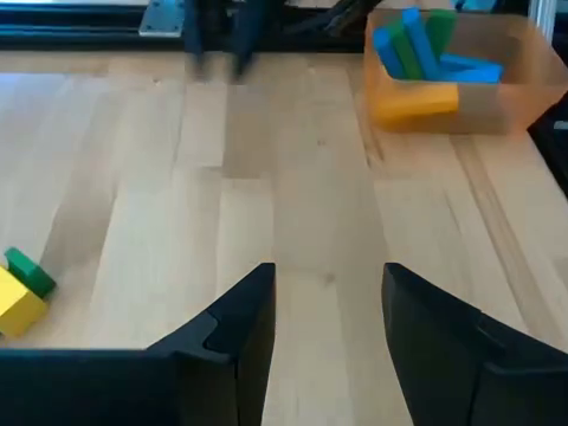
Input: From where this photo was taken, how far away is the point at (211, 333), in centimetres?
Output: Around 6.5 centimetres
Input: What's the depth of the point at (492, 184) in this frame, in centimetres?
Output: Around 37.1 centimetres
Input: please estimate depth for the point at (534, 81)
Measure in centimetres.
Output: Around 40.4 centimetres
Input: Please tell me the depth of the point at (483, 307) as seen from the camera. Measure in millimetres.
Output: Around 296 millimetres
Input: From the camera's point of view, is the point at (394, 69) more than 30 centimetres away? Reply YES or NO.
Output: YES
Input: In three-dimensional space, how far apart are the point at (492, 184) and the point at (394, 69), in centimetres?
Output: Around 14.7 centimetres
